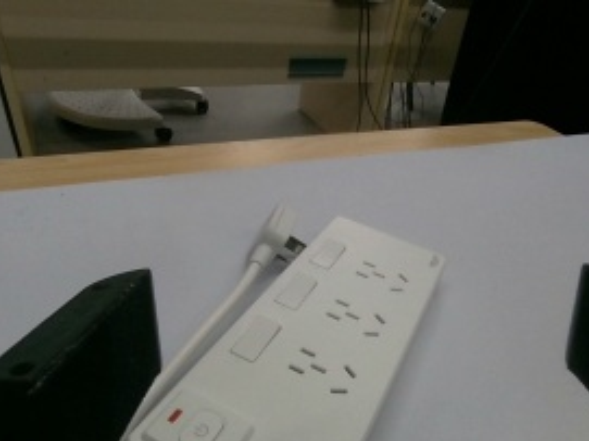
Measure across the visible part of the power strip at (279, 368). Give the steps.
Physical size: about 8.4 cm
Opposite edges: (219, 341), (378, 413)
Size in pixels = sqrt((378 - 219)^2 + (413 - 341)^2) = 175 px
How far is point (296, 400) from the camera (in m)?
0.216
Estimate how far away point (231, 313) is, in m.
0.288
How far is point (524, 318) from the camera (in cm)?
32.3
